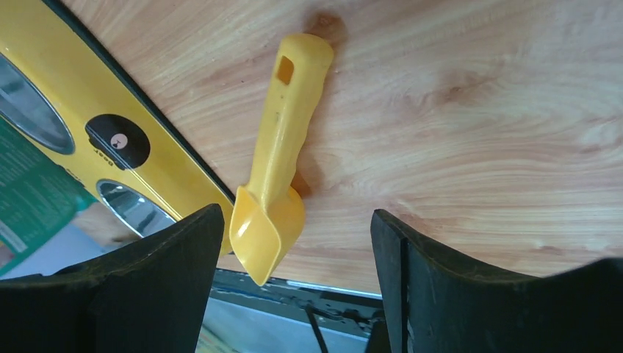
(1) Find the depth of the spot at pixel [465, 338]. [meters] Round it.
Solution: It's 0.06 meters away.
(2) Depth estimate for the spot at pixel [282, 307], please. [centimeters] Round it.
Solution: It's roughly 49 centimeters from the lens.
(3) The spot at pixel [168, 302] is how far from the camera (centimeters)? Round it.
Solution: Close to 9 centimeters.
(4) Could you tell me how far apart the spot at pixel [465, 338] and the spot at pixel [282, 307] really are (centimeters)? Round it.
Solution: The distance is about 47 centimeters.
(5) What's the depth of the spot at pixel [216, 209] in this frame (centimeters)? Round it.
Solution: The depth is 14 centimeters.
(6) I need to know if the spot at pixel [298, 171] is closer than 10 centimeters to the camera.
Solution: no
